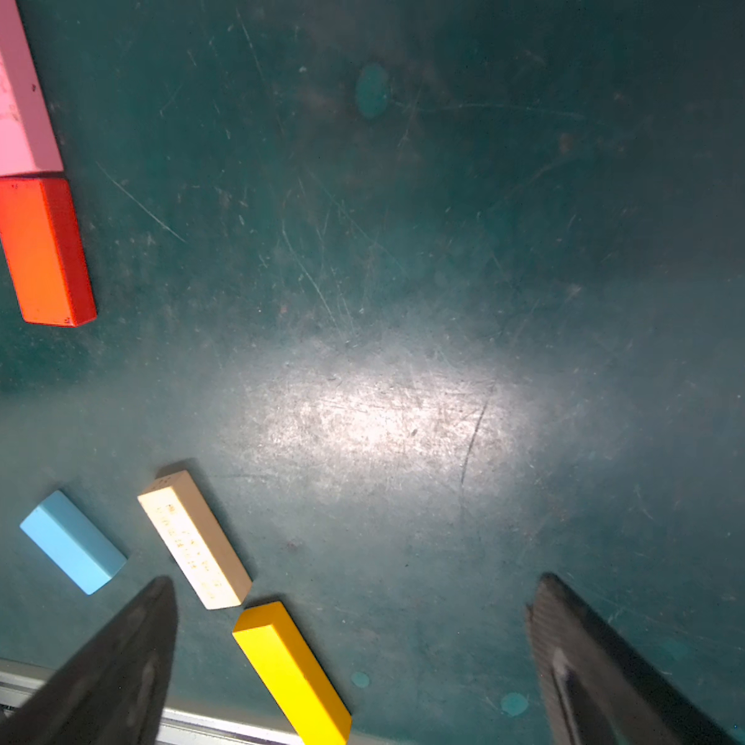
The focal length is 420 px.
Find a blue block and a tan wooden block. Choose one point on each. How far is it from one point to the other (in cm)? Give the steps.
Blue block: at (64, 534), depth ≈ 24.6 cm
Tan wooden block: at (171, 500), depth ≈ 21.6 cm
Difference across the image ≈ 8.1 cm
Depth difference = 24.6 - 21.6 = 3.0 cm
Distance = sqrt(difference across the image^2 + depth difference^2) = sqrt(8.1^2 + 3.0^2) = 8.6 cm
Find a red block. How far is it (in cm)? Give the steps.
Pixel: (31, 203)
Edge pixels: (6, 259), (80, 240)
Span in pixels = sqrt((80 - 6)^2 + (259 - 240)^2) = 76 px
Physical span ≈ 3.4 cm
Distance from the camera = focal length * physical span / span in pixels = 420 * 3.4 / 76 = 18.8 cm
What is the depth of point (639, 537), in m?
0.180
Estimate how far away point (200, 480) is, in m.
0.226
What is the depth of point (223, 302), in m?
0.186
